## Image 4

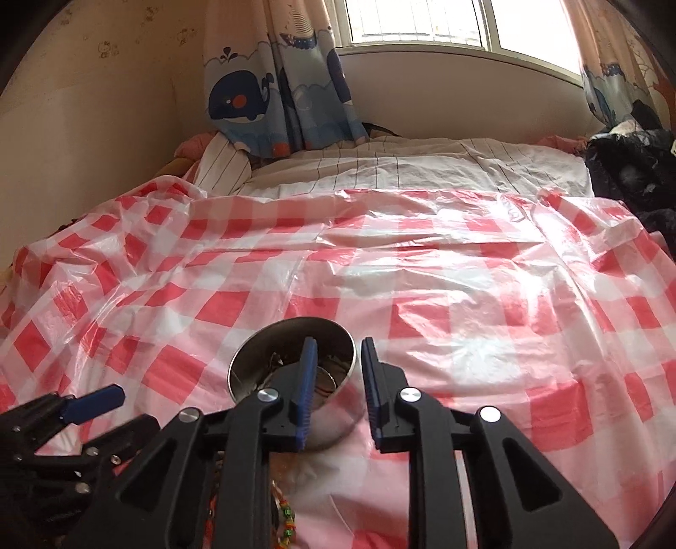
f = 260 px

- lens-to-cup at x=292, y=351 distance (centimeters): 21.5
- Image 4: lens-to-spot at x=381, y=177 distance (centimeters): 58.4
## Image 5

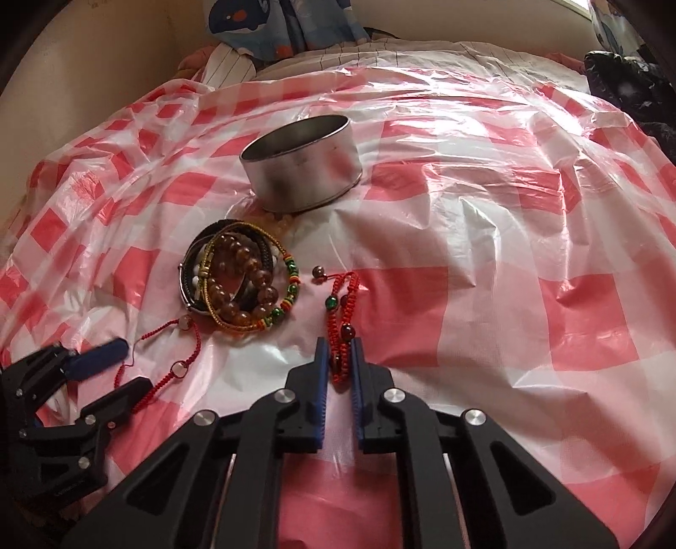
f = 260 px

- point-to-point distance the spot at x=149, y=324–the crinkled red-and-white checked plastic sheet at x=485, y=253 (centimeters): 23.3
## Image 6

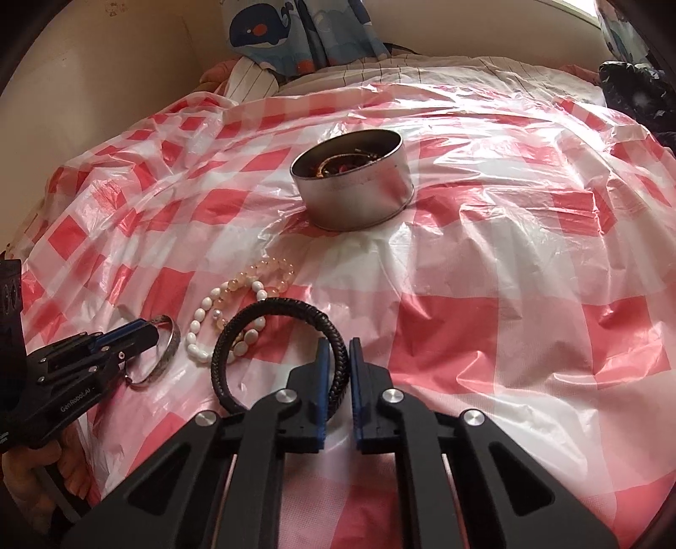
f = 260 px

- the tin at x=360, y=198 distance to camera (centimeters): 17.8
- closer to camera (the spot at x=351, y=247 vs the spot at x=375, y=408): spot at x=375, y=408
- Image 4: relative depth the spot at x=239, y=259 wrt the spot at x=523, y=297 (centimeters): 14.5
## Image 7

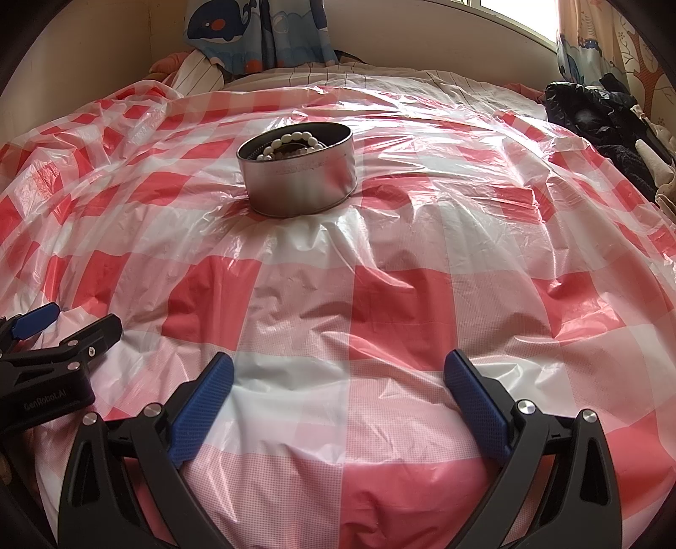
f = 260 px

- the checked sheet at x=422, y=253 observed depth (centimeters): 14.5
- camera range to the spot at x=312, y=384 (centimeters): 10.5
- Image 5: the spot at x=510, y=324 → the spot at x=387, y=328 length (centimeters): 6.2
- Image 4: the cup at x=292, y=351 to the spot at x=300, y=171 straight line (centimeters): 60.3
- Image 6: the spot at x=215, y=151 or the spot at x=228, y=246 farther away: spot at x=215, y=151
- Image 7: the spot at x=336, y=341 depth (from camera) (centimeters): 12.0
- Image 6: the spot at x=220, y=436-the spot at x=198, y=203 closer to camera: spot at x=220, y=436
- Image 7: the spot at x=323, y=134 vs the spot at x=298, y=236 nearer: spot at x=298, y=236
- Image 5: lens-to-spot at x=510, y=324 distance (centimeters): 10.4
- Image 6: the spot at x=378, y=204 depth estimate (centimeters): 18.3
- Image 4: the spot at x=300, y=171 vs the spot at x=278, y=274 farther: spot at x=300, y=171
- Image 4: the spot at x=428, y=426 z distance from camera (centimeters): 6.1
